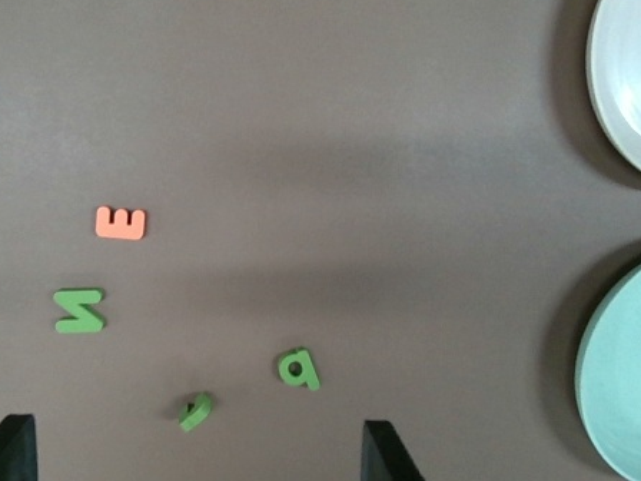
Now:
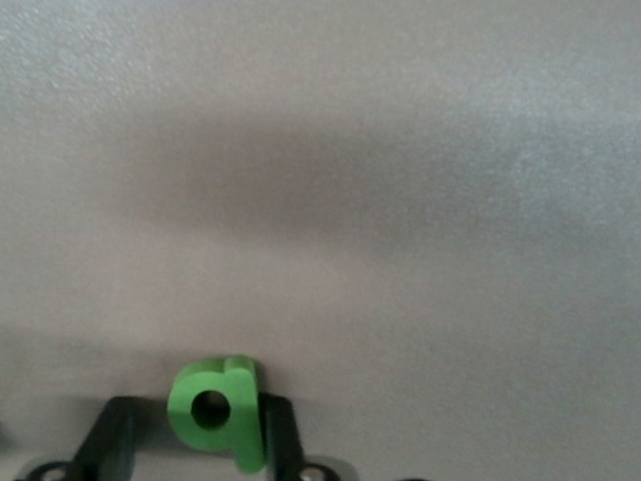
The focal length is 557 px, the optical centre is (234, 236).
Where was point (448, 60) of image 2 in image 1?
[352, 229]
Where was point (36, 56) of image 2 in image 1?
[212, 256]
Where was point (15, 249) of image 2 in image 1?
[212, 324]
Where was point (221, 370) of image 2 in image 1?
[295, 353]
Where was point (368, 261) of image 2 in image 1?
[339, 302]
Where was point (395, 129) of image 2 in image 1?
[339, 255]
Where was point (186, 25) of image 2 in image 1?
[262, 236]
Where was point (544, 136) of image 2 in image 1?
[390, 247]
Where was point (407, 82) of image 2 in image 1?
[339, 239]
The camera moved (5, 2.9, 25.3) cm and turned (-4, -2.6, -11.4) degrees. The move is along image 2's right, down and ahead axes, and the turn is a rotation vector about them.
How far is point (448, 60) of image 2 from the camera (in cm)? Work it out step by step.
In image 1: (352, 229)
Lens distortion: small
Without the rotation = (352, 229) rotated by (4, 2.6, 11.4) degrees = (382, 216)
Disparity in y = 216 - 60 = 156 px
Pixels from centre = 216 - 236 = -20 px
Depth = (focal length * move down - pixels from centre * move ahead) / disparity = (557 * 2.9 - (-20) * 25.3) / 156 = (1615.3 - (-506)) / 156 = 2121.3 / 156 = 13.6 cm
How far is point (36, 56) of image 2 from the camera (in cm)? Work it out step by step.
In image 1: (212, 256)
Lens distortion: small
Without the rotation = (212, 256) rotated by (4, 2.6, 11.4) degrees = (237, 215)
Disparity in x = 237 - 36 = 201 px
Pixels from centre = 237 - 234 = 3 px
Depth = (focal length * move right - pixels from centre * move ahead) / disparity = (557 * 5 - 3 * 25.3) / 201 = (2785 - 75.9) / 201 = 2709.1 / 201 = 13.5 cm
